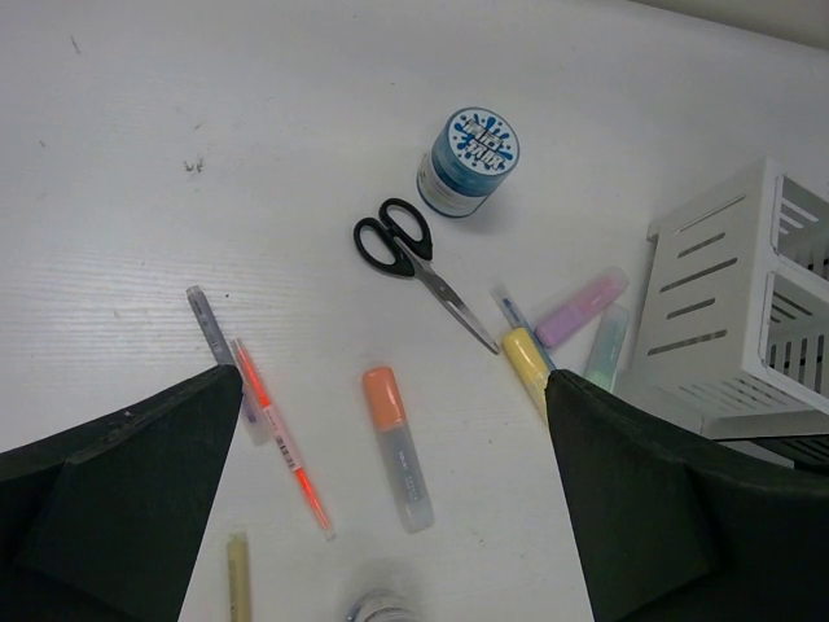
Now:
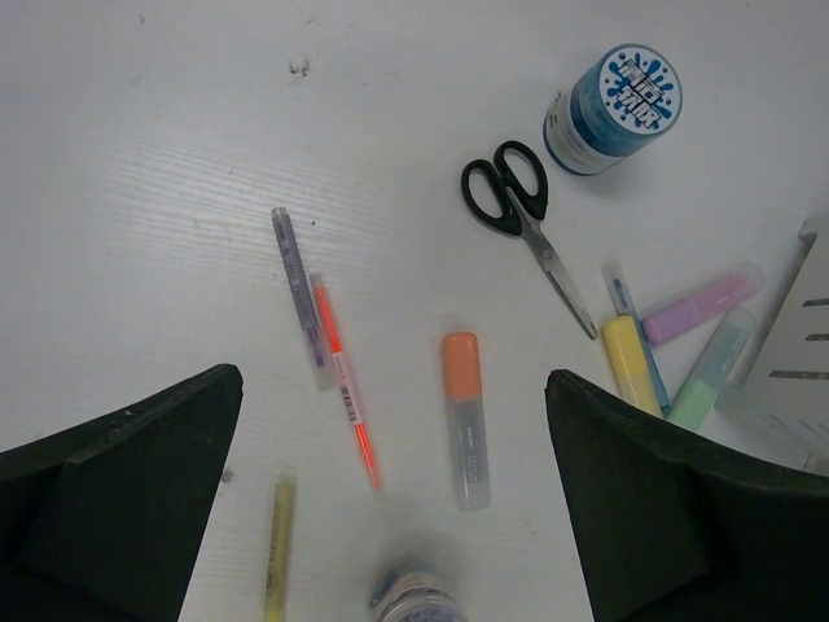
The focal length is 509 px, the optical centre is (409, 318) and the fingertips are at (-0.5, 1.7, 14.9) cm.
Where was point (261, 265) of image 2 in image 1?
[183, 340]
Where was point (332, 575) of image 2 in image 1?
out of view
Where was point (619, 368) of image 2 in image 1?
[524, 375]
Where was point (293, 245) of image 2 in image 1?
[211, 318]
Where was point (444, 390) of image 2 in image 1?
[372, 423]
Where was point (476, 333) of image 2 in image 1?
[391, 367]
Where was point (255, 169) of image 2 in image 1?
[166, 257]
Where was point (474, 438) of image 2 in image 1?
[407, 461]
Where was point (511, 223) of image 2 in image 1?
[404, 267]
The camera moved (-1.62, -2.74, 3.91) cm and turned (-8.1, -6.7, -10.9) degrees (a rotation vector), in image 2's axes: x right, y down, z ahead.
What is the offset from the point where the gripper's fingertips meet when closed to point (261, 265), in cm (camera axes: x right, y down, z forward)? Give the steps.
Same point in image 1: (183, 340)
Lens distortion: small
With the camera's turn undone = (183, 340) rotated by (8.1, 6.7, 10.9) degrees = (256, 233)
Parallax in y = 233 − 265 = -32 px
Pixels from centre = 233 − 318 = -85 px
Depth = (focal length × move down − pixels from centre × move ahead) ÷ parallax = (509 × (-2.74) − (-85) × 3.91) ÷ (-32) = (-1394.66 − (-332.35)) ÷ (-32) = -1062.31 ÷ (-32) = 33.2 cm
Right of the camera = (x − centre x) × depth ÷ focal length = (261 − 409) × 33.2 ÷ 509 = -9.7 cm
Down from the camera = (y − centre y) × depth ÷ focal length = (265 − 318) × 33.2 ÷ 509 = -3.5 cm
Offset = (right, down, depth) − fingertips = (-9.7, -3.5, 33.2) − (-0.5, 1.7, 14.9) = (-9.2, -5.2, 18.3) cm
Would the fingertips close on that exact spot? no
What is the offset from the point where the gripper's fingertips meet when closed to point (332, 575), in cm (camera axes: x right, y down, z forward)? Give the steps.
Same point in image 1: out of view, so can't triangulate
Estimated depth ≈ 32.5 cm
Right of the camera ≈ -5.0 cm
Down from the camera ≈ 16.6 cm
Offset = (right, down, depth) − fingertips = (-5.0, 16.6, 32.5) − (-0.5, 1.7, 14.9) = (-4.5, 14.9, 17.6) cm
Would the fingertips close on that exact spot? no
